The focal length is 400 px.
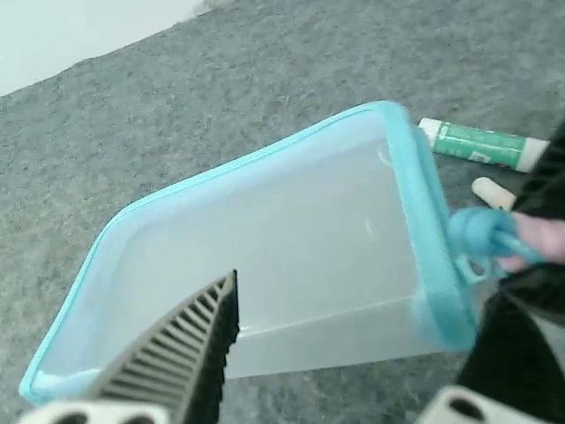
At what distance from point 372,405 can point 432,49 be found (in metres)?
0.250

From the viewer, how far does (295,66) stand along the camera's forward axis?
0.324 metres

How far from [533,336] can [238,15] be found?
373mm

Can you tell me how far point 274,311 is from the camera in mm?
199

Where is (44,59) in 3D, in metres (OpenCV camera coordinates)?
(-0.227, -0.147, 0.383)

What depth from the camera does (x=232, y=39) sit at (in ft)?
1.189

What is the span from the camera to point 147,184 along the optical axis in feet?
0.953

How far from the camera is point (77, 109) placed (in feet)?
1.173

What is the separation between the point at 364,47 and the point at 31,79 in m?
0.321

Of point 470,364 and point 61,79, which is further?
point 61,79

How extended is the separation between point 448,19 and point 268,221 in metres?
0.226

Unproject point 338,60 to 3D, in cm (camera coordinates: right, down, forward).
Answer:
(4.6, -12.1, 31.6)

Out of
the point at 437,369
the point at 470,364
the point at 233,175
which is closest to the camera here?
the point at 470,364

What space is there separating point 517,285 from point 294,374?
0.417 ft

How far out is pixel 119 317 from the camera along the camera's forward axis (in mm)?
219

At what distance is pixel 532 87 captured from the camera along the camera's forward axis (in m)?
0.261

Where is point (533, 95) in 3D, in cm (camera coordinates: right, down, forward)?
(16.3, -7.5, 25.7)

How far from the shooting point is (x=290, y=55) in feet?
1.091

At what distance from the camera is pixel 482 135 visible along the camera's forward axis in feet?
0.771

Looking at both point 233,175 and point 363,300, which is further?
point 233,175

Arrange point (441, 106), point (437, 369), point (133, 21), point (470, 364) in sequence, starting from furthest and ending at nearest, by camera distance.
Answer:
1. point (133, 21)
2. point (441, 106)
3. point (437, 369)
4. point (470, 364)

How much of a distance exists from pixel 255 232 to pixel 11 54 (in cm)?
32.1

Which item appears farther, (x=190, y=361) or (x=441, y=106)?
(x=441, y=106)
